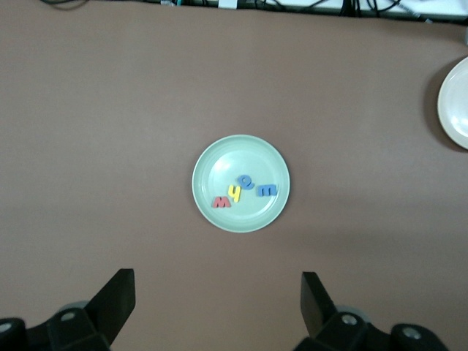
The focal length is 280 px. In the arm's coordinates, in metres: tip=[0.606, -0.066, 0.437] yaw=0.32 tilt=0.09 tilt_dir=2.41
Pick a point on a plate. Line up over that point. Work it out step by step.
Plate: pixel (241, 175)
Spot straight below the gripper: (241, 205)
Error right in the image ≈ 0.002 m
Error up in the image ≈ 0.065 m
Image right, in the arm's axes = (cos(yaw), sin(yaw)) = (cos(0.32), sin(0.32)) = (0.949, 0.315)
Image up, in the arm's axes = (-sin(yaw), cos(yaw)) = (-0.315, 0.949)
Move = error right × image right + error up × image up = 0.002 × (0.949, 0.315) + 0.065 × (-0.315, 0.949) = (-0.019, 0.062) m
Target = tip + move = (0.606, -0.066) + (-0.019, 0.062) = (0.587, -0.004) m
Distance to move = √((-0.019)² + 0.062²) = 0.065 m
Lined up to begin with (within 0.02 m)? 0.065 ≥ 0.02, so no
